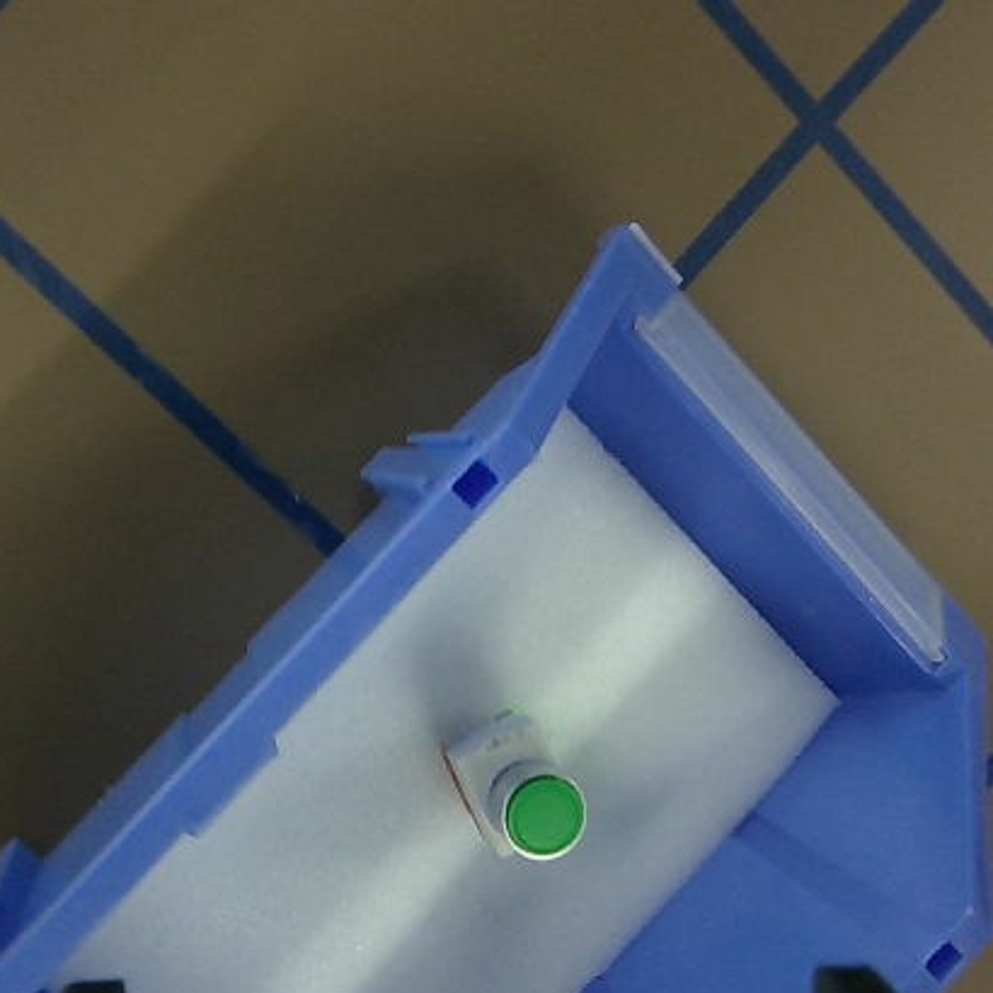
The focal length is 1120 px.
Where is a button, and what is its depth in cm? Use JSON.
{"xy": [543, 817], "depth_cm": 38.1}
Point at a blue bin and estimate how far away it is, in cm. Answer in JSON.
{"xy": [890, 798], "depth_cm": 38.5}
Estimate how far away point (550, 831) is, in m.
0.382
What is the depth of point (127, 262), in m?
0.385
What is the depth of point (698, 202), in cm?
41.7
